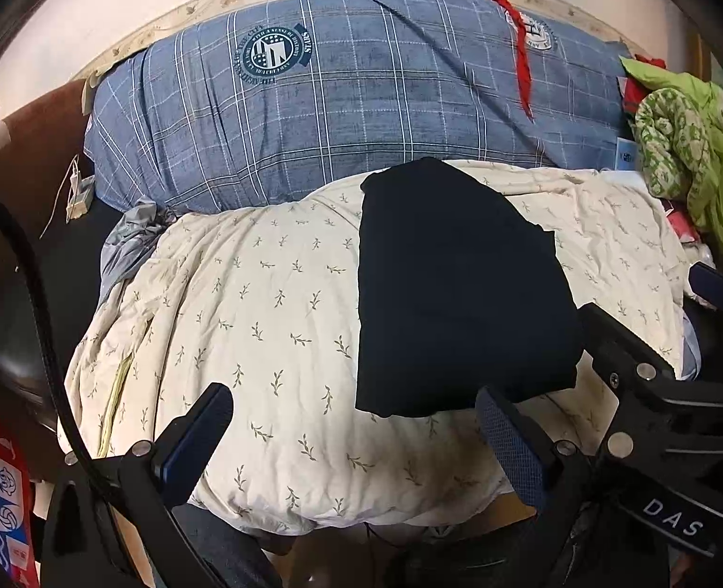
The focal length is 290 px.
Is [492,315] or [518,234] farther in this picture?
[518,234]

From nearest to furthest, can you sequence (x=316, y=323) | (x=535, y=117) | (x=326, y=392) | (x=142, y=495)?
1. (x=142, y=495)
2. (x=326, y=392)
3. (x=316, y=323)
4. (x=535, y=117)

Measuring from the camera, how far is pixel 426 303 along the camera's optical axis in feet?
0.785

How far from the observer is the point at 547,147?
19.20 inches

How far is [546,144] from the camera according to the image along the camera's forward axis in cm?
48.6

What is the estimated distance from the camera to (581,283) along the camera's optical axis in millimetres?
312

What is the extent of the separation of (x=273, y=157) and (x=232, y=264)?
0.244 meters

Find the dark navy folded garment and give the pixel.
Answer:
(455, 296)

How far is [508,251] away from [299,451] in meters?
0.281

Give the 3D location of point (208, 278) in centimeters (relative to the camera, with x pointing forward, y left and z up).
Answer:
(38.8, 22.6, 2.3)

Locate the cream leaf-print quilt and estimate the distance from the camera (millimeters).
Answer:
(247, 324), 324 millimeters

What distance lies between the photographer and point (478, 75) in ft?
1.423

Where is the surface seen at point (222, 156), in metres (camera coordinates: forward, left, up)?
(0.490, 0.277, 0.277)

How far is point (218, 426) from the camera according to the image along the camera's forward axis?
91mm

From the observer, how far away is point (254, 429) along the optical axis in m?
0.249

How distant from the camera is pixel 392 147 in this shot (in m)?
0.510

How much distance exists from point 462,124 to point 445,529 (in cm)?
77.3

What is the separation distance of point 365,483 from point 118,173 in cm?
76.9

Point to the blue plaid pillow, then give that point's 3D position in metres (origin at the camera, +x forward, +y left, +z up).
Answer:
(351,102), at (0.470, 0.017, 0.366)
